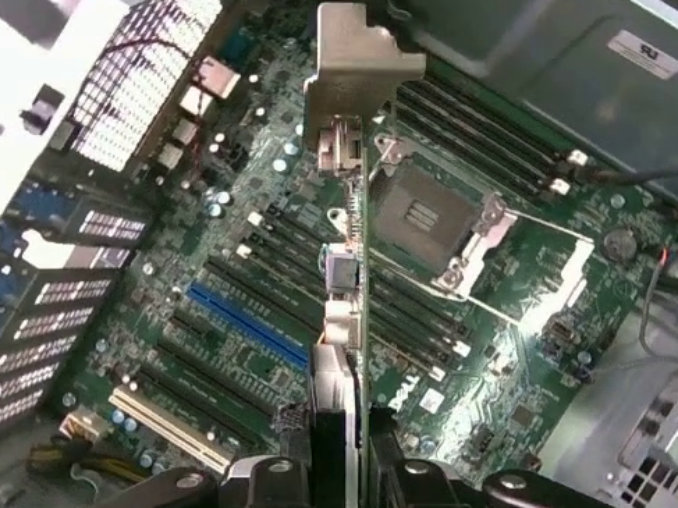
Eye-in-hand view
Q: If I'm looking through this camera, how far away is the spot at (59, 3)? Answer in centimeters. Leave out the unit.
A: 36.2
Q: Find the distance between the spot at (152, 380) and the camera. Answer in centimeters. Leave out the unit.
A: 33.5
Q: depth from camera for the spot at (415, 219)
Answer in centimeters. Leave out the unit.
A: 34.9
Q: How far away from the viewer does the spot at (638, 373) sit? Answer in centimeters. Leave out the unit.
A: 36.1
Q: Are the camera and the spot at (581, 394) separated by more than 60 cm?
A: No
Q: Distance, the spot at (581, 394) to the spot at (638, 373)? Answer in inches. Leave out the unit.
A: 1.6
